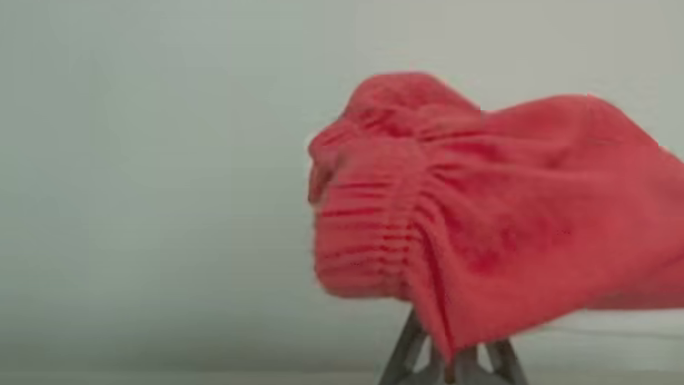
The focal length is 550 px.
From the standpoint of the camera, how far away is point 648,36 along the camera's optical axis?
1.341 ft

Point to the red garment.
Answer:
(534, 206)

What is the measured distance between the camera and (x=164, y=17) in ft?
1.19

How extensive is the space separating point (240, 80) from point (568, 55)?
0.24 meters

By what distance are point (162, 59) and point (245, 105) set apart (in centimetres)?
5.6

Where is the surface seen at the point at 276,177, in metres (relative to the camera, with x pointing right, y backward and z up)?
(-0.047, -0.427, 0.010)

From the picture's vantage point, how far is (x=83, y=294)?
45.7 centimetres

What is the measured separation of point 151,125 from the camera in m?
0.40

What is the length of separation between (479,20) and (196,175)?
0.753 ft

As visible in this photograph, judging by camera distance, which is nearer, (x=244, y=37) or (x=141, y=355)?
(x=244, y=37)

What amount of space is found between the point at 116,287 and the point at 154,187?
0.10m

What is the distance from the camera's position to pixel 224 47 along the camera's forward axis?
0.38 m

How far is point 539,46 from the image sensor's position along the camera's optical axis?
40.2 centimetres

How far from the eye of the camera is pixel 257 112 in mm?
400

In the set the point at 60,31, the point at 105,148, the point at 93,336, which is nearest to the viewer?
the point at 60,31

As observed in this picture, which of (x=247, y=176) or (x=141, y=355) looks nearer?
(x=247, y=176)

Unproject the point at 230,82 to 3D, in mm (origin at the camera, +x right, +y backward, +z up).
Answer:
(-71, -388, 71)

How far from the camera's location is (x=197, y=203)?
43.0 cm
